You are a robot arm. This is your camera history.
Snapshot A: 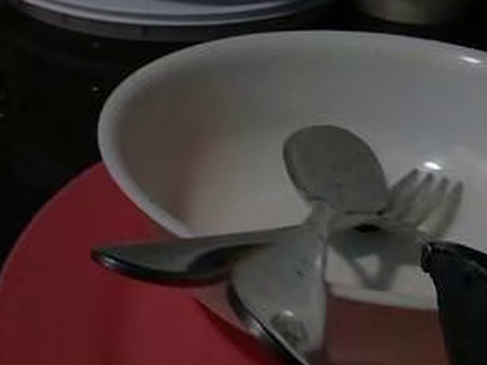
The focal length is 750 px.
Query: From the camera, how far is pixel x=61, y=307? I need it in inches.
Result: 7.7 inches
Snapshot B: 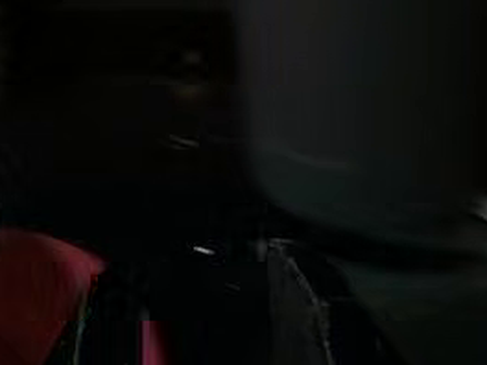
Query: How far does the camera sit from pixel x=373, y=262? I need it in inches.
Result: 12.8 inches
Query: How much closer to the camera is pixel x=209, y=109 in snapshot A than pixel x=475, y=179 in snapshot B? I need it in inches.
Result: 2.7 inches
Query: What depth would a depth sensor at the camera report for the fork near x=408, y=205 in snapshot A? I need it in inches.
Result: 9.8 inches
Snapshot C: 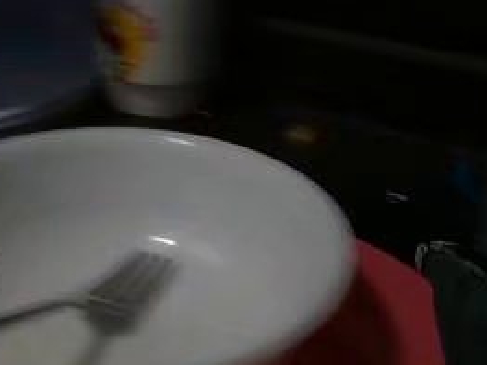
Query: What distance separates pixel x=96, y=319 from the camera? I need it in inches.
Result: 9.8 inches
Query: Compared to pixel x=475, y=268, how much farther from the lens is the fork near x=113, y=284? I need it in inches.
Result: 6.5 inches
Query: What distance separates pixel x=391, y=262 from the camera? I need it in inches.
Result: 11.7 inches
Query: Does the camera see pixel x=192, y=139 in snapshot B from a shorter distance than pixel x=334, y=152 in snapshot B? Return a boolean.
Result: False
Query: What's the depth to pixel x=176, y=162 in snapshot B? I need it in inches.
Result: 15.0 inches
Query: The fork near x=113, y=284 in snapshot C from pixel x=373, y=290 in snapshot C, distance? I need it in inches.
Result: 3.7 inches
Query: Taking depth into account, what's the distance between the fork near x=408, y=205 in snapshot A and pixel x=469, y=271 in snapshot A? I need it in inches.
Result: 5.9 inches
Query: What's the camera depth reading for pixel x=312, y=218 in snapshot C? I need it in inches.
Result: 9.8 inches
